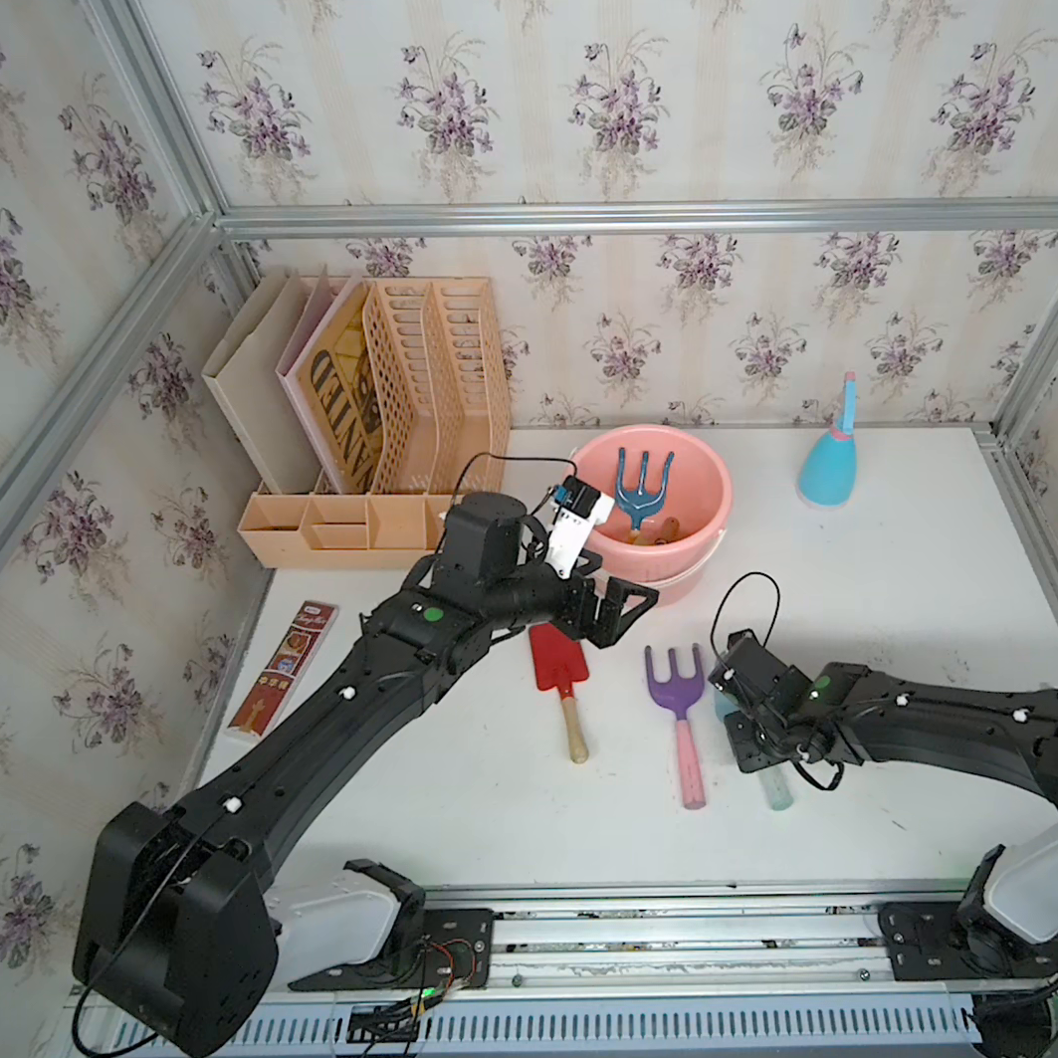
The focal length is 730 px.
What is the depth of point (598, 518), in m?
0.699
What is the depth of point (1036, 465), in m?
1.214
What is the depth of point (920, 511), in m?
1.133
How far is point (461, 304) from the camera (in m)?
1.084
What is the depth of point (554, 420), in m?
1.259
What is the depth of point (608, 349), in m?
1.168
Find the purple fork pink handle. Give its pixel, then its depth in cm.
(677, 694), 91.4 cm
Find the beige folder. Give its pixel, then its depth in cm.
(243, 374), 86.9 cm
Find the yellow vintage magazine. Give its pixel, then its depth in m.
(337, 387), 0.970 m
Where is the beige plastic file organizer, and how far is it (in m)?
(440, 344), 1.088 m
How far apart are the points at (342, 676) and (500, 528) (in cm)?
16.5
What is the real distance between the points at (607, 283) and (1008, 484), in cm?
72.2
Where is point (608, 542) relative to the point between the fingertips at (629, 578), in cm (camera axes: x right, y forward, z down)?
-2.6, 8.7, -3.3
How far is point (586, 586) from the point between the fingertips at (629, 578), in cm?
11.0
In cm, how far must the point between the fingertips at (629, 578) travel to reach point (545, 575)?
12.1
